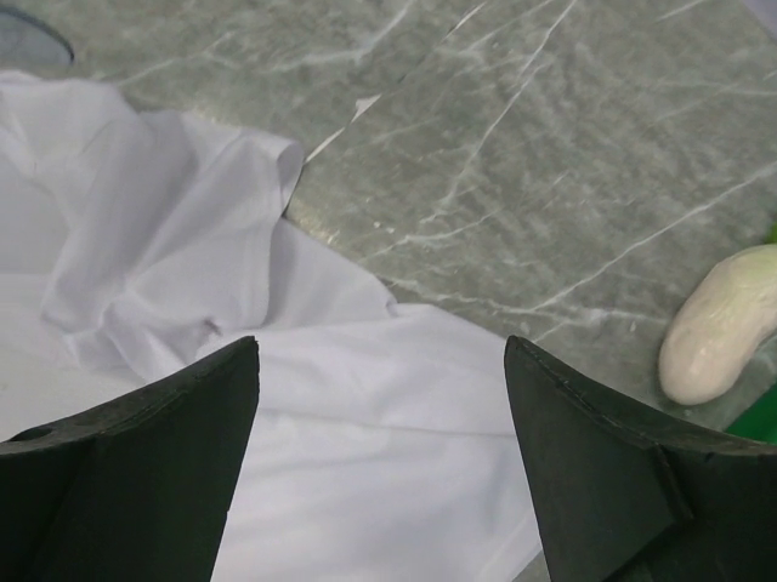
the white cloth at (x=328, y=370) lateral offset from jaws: left by 4.1 centimeters
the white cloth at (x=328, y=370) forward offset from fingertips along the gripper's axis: 7.7 centimeters
